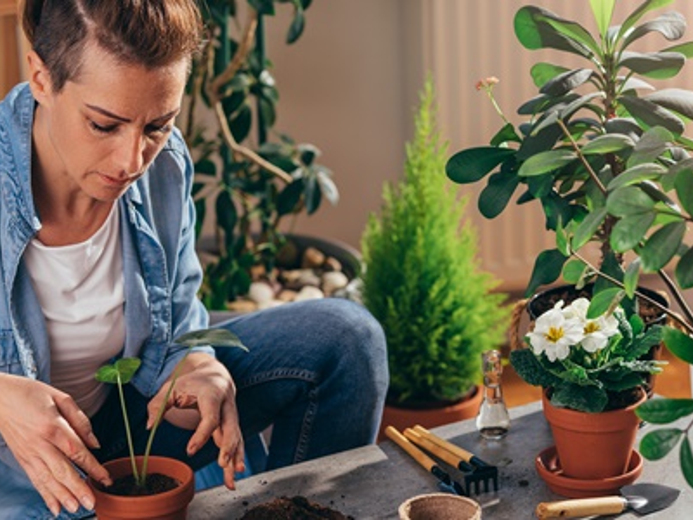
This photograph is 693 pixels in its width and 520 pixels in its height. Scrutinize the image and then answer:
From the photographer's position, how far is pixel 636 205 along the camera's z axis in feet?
4.12

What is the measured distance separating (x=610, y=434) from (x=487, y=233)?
156 cm

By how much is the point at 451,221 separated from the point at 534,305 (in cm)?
82

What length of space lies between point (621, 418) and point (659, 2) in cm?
50

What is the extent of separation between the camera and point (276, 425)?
80.9 inches

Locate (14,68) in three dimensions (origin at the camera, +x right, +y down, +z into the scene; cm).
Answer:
(-63, -37, 264)

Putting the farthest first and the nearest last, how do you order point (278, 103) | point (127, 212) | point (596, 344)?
point (278, 103)
point (127, 212)
point (596, 344)

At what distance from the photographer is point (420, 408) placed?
8.70ft

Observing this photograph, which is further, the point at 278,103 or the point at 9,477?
the point at 278,103

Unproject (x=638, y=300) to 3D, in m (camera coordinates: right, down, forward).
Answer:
(0.38, 0.05, 1.80)

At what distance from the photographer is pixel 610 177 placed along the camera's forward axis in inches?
61.8

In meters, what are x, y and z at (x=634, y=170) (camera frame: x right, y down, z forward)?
(0.27, -0.08, 1.31)

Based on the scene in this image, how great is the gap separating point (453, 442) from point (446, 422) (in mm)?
925

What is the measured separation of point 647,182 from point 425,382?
1266 mm

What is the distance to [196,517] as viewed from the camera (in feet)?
5.06

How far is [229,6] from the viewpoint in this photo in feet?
8.79

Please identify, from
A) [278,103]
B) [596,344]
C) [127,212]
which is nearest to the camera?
[596,344]

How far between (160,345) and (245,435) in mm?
235

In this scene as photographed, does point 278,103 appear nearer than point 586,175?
No

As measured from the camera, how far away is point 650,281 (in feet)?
10.8

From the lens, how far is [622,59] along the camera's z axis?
166 centimetres

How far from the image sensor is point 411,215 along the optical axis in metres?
2.61
